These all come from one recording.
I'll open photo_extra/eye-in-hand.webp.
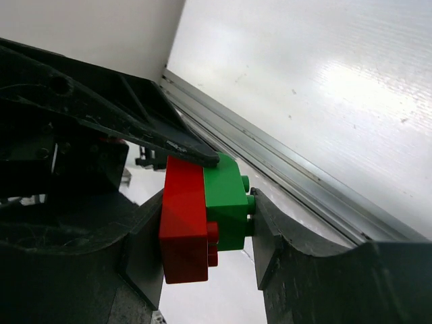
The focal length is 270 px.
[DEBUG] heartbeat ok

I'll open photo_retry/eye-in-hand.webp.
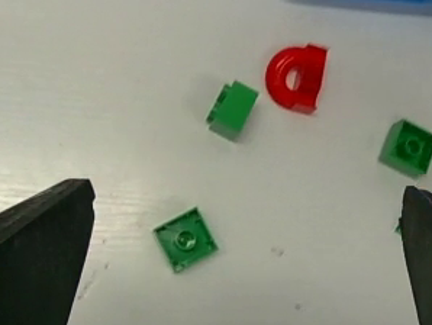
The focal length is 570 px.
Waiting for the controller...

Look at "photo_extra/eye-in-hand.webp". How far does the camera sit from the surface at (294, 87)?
43.0cm
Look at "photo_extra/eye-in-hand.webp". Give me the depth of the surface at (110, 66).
66.8cm
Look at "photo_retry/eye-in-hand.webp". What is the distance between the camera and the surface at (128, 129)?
39.8cm
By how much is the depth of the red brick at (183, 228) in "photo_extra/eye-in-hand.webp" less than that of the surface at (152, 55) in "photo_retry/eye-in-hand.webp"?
30.7cm
